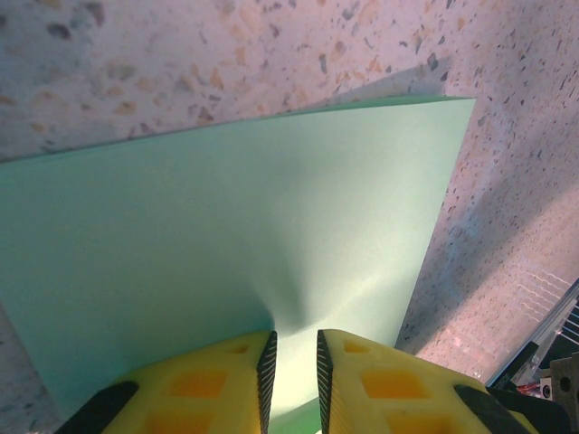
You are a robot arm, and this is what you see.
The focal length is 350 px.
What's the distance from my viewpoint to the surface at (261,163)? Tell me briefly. The distance from the camera to the surface at (261,163) is 0.064 m.
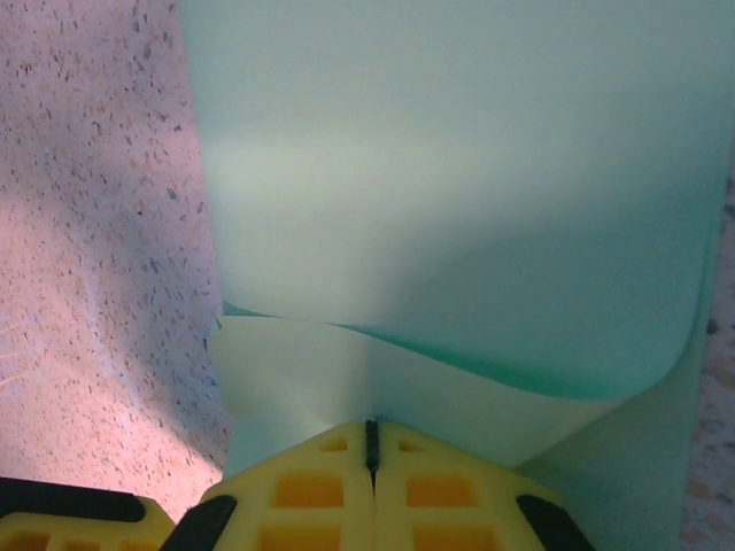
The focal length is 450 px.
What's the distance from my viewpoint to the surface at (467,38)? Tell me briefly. The distance from the camera to the surface at (467,38) is 0.065 m.
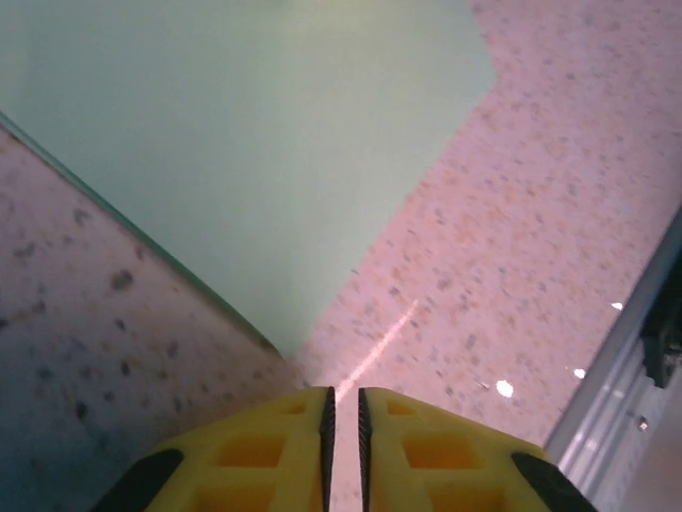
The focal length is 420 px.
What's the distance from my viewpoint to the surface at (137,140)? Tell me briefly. The distance from the camera to the surface at (137,140) is 0.068 m.
